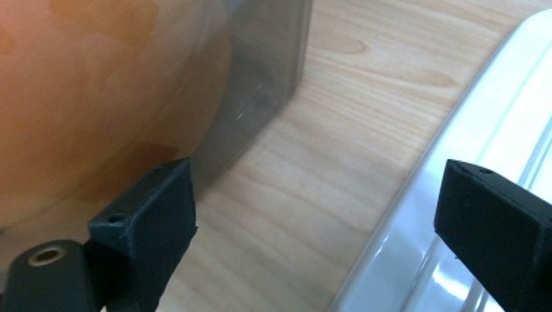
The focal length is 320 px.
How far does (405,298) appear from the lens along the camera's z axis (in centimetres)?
10.3

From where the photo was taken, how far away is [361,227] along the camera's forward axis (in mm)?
126

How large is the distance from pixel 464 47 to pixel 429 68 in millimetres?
27

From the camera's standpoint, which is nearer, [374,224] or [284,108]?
[374,224]

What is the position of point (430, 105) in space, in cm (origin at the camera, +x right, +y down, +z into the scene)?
(7.5, -2.5, 15.4)

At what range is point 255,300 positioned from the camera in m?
0.12

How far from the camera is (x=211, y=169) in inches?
5.64

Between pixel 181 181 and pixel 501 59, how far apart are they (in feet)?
0.57

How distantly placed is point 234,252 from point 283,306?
0.090ft

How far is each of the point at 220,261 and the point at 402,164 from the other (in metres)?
0.09

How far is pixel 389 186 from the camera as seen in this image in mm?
134

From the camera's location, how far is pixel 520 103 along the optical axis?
151mm

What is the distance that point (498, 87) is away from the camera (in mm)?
156

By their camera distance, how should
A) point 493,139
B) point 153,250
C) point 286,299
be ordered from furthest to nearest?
point 493,139, point 286,299, point 153,250

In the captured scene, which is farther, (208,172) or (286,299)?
(208,172)

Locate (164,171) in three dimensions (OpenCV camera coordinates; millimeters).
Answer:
(-29, 4, 83)

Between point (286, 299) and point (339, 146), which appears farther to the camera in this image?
point (339, 146)

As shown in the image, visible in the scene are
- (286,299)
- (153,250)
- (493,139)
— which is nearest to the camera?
(153,250)

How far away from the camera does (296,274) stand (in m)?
0.12

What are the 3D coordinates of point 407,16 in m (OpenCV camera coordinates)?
(0.078, -0.082, 0.189)

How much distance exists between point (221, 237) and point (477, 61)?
0.16 m

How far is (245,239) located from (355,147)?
2.49 inches

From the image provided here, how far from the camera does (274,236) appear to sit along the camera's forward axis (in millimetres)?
126
